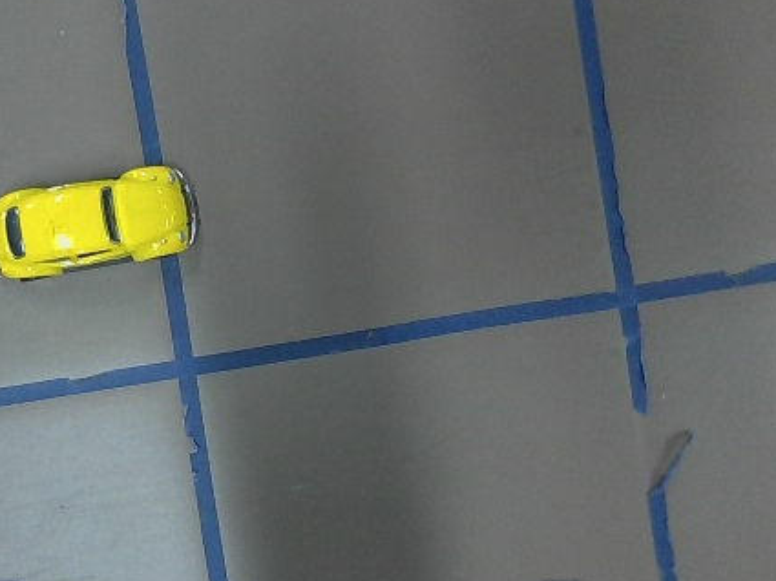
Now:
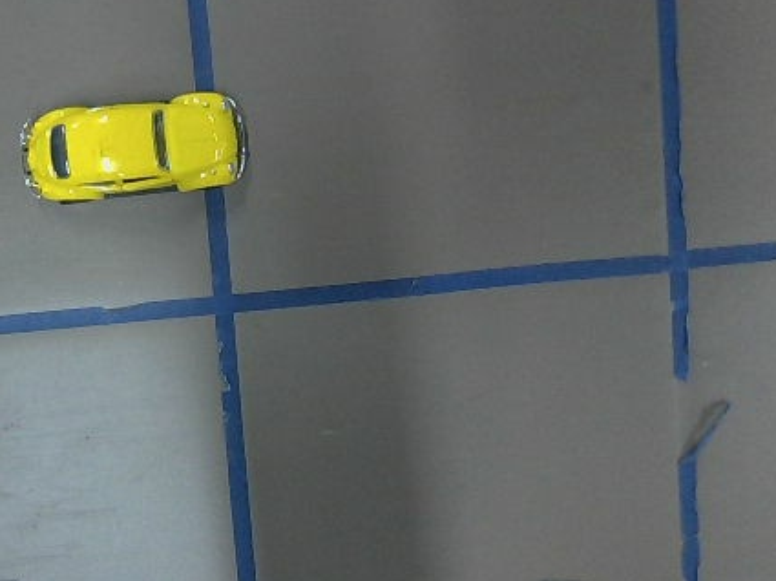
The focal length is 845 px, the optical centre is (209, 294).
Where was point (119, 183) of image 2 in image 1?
[74, 258]
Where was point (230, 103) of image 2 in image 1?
[178, 174]
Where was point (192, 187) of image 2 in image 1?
[146, 257]
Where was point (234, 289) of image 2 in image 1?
[194, 352]
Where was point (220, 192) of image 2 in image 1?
[174, 260]
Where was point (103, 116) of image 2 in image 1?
[56, 195]
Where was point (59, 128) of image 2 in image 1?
[13, 210]
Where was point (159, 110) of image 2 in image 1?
[108, 186]
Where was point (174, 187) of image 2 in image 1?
[129, 258]
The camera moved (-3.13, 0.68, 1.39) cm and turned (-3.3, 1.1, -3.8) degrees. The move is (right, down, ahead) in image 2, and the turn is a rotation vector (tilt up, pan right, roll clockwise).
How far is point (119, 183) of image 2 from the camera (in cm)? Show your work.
In image 1: (74, 258)
Lens distortion: small
Corrected for the turn = (74, 258) rotated by (3.3, -1.1, 3.8) degrees = (61, 199)
Parallax in x = 61 - 119 = -58 px
Pixels from centre = 61 - 209 = -148 px
Depth = (focal length * move right - pixels from centre * move ahead) / parallax = (845 * (-3.13) - (-148) * 1.39) / (-58) = (-2644.85 - (-205.72)) / (-58) = -2439.13 / (-58) = 42.1 cm
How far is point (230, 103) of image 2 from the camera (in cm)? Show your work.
In image 1: (178, 174)
Lens distortion: small
Corrected for the turn = (178, 174) rotated by (3.3, -1.1, 3.8) degrees = (171, 121)
Parallax in x = 171 - 230 = -59 px
Pixels from centre = 171 - 209 = -38 px
Depth = (focal length * move right - pixels from centre * move ahead) / parallax = (845 * (-3.13) - (-38) * 1.39) / (-59) = (-2644.85 - (-52.82)) / (-59) = -2592.03 / (-59) = 43.9 cm
